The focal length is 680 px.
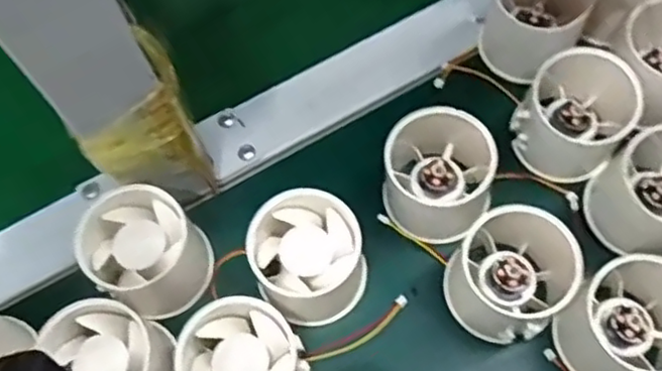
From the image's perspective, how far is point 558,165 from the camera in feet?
1.20

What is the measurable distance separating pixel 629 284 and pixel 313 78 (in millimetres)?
204

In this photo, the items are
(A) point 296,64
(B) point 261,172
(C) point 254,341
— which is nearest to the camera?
(C) point 254,341

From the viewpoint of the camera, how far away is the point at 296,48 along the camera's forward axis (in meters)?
0.46

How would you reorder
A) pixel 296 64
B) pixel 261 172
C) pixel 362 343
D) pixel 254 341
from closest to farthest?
pixel 254 341, pixel 362 343, pixel 261 172, pixel 296 64

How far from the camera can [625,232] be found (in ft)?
1.18

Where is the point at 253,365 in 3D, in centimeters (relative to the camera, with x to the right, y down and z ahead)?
(-3.4, 8.0, 30.1)

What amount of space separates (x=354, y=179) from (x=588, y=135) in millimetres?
125

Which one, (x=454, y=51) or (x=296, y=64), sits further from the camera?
(x=296, y=64)

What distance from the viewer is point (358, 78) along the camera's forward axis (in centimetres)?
40.0

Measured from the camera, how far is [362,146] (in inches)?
15.11

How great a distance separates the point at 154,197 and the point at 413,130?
0.464ft

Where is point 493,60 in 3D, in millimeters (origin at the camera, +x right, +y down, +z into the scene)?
(95, -73, 395)

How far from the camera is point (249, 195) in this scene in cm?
37.6

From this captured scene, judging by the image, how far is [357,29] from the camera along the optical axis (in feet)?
1.48

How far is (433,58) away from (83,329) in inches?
9.49

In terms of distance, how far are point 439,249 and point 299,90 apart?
0.405 ft

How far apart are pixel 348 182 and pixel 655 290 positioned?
164mm

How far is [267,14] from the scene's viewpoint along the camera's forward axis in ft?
1.46

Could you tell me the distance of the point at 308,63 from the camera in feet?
1.51

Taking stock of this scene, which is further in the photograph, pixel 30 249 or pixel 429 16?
pixel 429 16

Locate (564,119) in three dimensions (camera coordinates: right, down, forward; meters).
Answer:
(0.119, -0.034, 0.347)

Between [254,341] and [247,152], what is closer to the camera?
[254,341]
